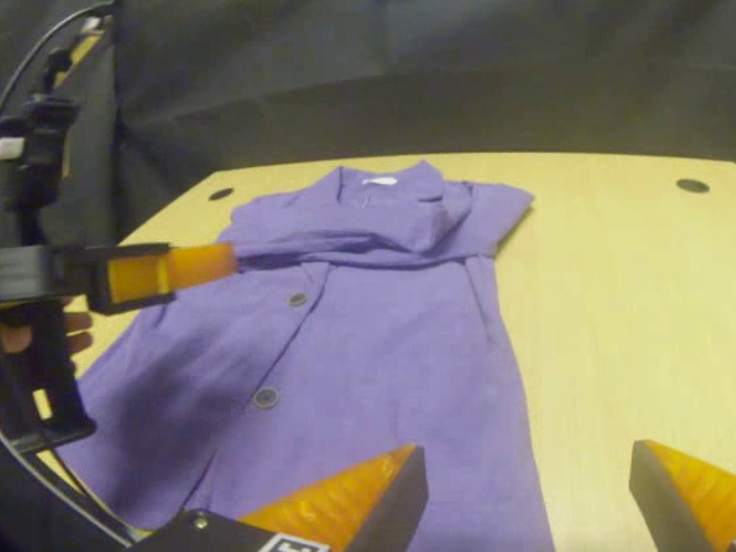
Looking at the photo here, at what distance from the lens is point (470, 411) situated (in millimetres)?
254

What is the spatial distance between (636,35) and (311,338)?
67.4 centimetres

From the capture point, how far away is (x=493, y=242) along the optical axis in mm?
397

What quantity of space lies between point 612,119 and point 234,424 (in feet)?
2.367

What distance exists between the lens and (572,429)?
22.7 centimetres

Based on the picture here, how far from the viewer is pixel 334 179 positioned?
0.620m

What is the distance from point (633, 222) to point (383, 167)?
0.457 meters

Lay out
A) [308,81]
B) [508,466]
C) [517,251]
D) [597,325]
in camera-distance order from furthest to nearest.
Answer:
[308,81] > [517,251] > [597,325] > [508,466]

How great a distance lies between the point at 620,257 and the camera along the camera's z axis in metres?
0.359

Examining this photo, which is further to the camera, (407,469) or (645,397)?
(645,397)

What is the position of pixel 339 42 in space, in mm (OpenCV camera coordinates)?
(-93, -470, 660)

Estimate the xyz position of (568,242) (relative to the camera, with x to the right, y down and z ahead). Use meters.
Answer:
(0.208, -0.041, 0.401)

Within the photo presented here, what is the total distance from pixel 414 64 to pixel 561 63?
25.0cm

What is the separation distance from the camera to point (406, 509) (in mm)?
117

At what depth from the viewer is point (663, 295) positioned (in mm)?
299

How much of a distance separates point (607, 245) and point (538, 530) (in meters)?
0.330

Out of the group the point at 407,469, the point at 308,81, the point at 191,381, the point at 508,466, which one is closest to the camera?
the point at 407,469

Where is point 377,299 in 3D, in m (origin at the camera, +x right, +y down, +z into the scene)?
(0.008, 0.024, 0.380)

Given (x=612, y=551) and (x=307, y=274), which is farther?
(x=307, y=274)

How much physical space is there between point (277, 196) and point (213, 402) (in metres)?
0.399

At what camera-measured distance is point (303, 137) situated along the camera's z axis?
2.685 ft

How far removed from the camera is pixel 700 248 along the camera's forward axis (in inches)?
13.18
